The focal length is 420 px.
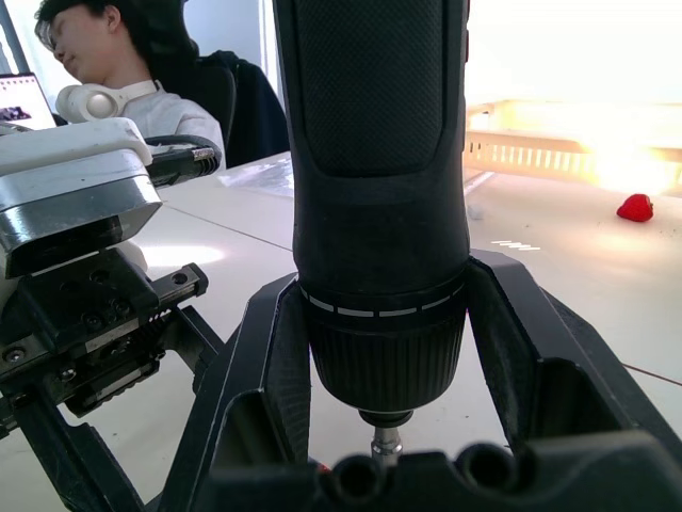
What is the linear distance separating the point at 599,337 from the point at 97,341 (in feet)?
0.460

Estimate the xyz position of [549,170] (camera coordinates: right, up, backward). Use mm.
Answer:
(230, 94, -457)

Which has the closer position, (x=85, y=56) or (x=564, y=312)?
(x=564, y=312)

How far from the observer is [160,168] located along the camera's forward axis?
123 millimetres

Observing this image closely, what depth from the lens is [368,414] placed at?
9.9cm

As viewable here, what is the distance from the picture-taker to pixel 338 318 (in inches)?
3.19

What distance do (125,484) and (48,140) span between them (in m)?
0.090

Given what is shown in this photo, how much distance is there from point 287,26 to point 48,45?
3.458 ft

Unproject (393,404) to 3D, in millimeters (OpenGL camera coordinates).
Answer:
(11, -33, -90)

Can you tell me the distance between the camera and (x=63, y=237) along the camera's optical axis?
11.0cm

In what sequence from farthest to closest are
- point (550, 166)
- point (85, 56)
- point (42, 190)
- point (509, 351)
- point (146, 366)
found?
point (85, 56), point (550, 166), point (146, 366), point (42, 190), point (509, 351)

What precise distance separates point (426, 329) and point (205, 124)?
0.886 metres

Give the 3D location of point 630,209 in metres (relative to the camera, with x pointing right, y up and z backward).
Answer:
(0.323, 0.050, -0.460)

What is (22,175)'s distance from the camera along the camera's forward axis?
94 millimetres

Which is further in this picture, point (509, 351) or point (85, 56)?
point (85, 56)

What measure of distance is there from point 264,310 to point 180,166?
7.3 cm

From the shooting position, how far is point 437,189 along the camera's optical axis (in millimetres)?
72

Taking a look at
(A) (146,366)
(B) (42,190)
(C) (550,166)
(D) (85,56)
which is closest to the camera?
(B) (42,190)

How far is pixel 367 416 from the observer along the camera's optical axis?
101mm

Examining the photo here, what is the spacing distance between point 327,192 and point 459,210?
25mm

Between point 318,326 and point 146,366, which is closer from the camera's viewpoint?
point 318,326

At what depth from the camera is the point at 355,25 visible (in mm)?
61

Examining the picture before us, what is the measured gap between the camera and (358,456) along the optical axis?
51mm
